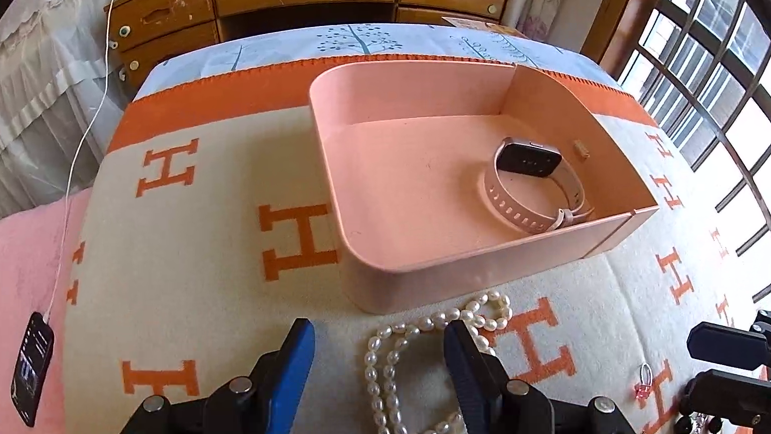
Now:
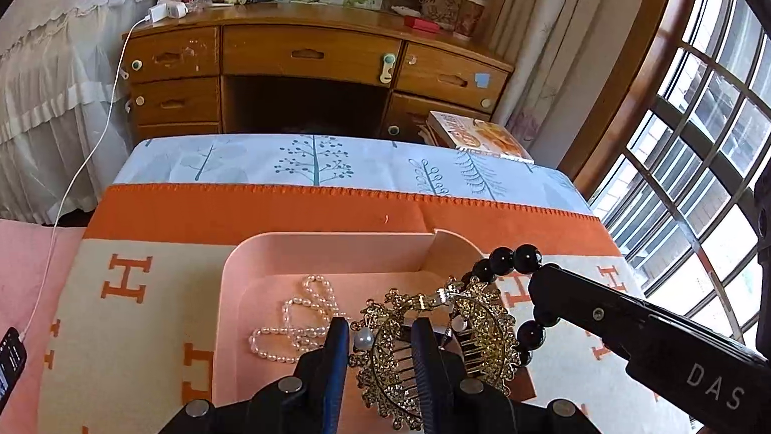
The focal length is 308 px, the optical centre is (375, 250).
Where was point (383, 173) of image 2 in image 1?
[430, 44]
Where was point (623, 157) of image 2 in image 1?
[637, 53]
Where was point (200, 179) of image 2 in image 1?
[239, 68]
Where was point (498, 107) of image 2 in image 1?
[504, 13]
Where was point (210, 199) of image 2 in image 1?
[256, 78]
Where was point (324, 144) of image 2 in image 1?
[362, 28]
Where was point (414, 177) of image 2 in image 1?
[460, 48]
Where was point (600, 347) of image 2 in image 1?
[671, 199]
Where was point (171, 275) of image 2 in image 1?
[226, 146]
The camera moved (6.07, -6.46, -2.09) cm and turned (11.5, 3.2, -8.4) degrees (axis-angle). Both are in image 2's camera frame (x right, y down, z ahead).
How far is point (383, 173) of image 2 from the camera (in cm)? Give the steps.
In image 1: (430, 44)
Lens distortion: too large to triangulate
Depth ~ 33.4 cm
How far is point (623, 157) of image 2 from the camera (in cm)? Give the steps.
In image 1: (637, 53)
Lens distortion: too large to triangulate
Depth ~ 63.1 cm
